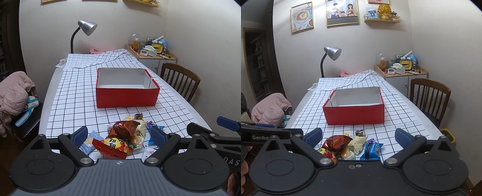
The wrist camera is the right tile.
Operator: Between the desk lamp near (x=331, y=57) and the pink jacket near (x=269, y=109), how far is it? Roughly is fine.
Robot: 87 cm
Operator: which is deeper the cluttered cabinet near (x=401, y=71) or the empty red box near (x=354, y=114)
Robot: the cluttered cabinet
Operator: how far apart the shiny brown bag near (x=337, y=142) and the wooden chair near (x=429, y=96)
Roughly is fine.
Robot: 111 cm
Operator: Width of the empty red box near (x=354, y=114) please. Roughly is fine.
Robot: 28 cm
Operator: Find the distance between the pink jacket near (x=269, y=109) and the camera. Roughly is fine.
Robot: 91 cm
